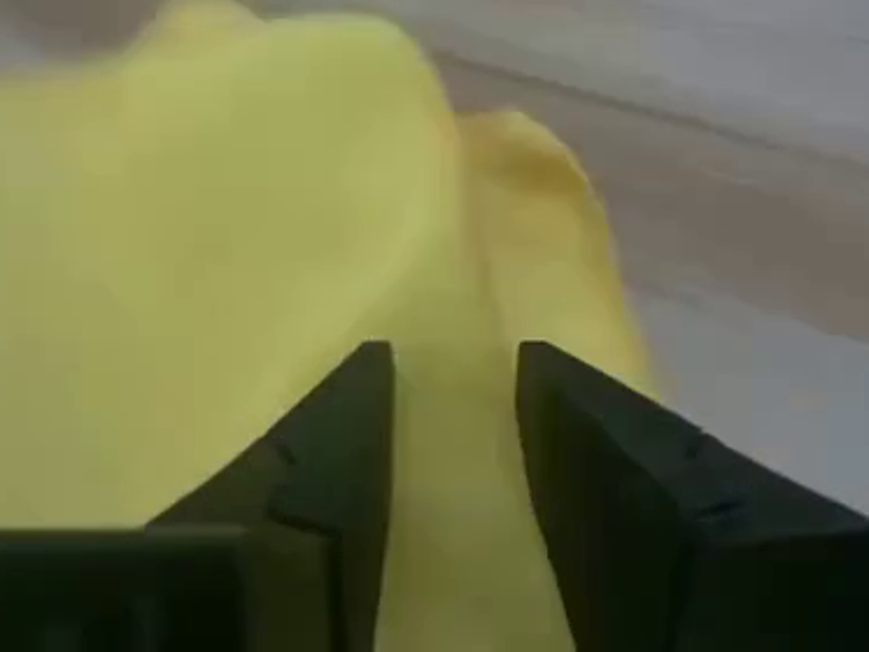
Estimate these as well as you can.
The side of the gripper that the yellow towel at (112,236) is on is the left.
In the gripper's forward direction, the gap from the tips to the yellow towel at (112,236) measures 1.5 inches.
